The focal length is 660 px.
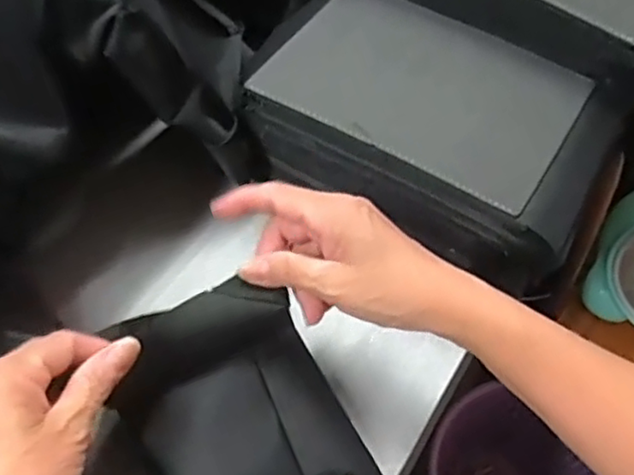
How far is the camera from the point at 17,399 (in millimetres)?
325

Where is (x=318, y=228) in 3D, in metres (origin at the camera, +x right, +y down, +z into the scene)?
(0.002, -0.005, 0.384)

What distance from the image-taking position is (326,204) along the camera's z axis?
0.383m

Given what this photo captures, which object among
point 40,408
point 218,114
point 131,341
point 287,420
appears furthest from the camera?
point 218,114

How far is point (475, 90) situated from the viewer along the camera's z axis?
48.2 centimetres

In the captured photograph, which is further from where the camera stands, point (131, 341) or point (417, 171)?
point (417, 171)

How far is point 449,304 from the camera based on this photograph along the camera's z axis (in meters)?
0.363

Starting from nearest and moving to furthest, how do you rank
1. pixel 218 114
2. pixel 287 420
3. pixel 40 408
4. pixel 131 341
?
1. pixel 40 408
2. pixel 131 341
3. pixel 287 420
4. pixel 218 114

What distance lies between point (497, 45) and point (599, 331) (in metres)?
0.481

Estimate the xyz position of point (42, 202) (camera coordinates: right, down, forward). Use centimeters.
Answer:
(-21.1, -2.7, 54.2)

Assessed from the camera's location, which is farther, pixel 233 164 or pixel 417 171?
pixel 233 164

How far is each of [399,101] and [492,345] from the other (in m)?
0.202

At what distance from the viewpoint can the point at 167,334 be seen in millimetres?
441

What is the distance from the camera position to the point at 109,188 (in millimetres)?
622

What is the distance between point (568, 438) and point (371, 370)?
0.156 meters

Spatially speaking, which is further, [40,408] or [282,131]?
[282,131]

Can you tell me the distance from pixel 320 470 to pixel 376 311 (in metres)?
0.114

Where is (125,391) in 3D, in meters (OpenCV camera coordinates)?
(-0.119, 0.098, 0.429)

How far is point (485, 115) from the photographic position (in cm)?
47.5

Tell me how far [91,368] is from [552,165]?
0.322 metres

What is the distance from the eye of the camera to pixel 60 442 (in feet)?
1.054

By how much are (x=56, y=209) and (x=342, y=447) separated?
11.88 inches

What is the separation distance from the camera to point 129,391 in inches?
16.93
